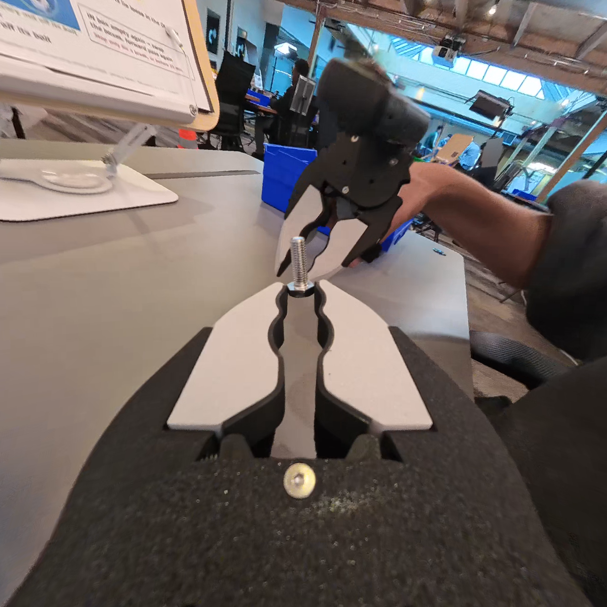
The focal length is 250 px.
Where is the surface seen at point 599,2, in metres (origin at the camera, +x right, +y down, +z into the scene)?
(2.885, -2.940, 2.484)

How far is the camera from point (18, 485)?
123mm

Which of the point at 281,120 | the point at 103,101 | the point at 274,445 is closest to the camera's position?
the point at 274,445

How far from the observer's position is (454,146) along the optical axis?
7.236 feet

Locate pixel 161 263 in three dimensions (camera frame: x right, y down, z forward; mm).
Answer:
(-157, -44, 282)

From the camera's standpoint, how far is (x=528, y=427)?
9.24 inches

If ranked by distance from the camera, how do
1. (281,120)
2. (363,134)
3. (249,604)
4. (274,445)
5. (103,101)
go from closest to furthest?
1. (249,604)
2. (363,134)
3. (274,445)
4. (103,101)
5. (281,120)

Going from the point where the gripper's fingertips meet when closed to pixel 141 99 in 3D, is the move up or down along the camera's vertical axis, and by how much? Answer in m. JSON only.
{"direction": "up", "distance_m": 0.208}

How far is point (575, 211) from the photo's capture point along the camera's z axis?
10.48 inches

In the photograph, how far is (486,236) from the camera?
0.985ft

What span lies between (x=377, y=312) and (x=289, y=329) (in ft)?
0.447

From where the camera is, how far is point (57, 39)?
0.226 m

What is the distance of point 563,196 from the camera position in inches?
10.87

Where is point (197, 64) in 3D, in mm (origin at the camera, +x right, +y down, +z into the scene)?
(-146, -328, 349)

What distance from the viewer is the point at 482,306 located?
2.265 m

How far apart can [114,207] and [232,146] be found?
3.424 metres

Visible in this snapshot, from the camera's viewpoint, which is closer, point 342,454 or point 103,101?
point 342,454

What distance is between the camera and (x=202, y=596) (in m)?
0.037

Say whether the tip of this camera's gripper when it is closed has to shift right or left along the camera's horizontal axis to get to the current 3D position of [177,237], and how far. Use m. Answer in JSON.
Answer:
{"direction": "left", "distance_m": 0.163}

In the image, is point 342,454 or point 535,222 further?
point 535,222

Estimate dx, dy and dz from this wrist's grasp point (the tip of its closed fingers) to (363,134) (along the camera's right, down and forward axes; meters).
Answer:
(0.036, -0.089, 0.005)

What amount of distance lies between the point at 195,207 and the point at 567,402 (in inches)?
20.28

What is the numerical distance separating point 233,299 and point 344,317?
19.6cm

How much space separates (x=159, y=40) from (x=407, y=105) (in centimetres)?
33.9

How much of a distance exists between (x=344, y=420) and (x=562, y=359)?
2705 mm

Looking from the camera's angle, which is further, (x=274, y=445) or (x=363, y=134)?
(x=274, y=445)

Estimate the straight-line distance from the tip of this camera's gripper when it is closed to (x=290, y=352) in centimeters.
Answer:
11.2
